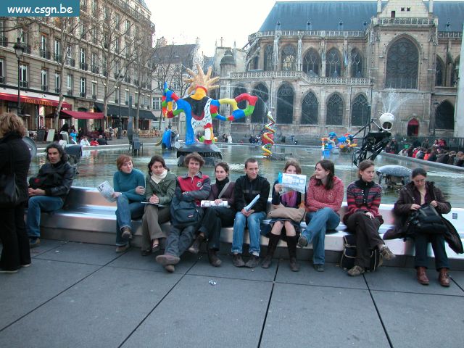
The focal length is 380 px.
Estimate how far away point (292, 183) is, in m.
4.395
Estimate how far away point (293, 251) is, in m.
4.304
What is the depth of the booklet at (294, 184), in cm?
442.0
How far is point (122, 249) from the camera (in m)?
4.830
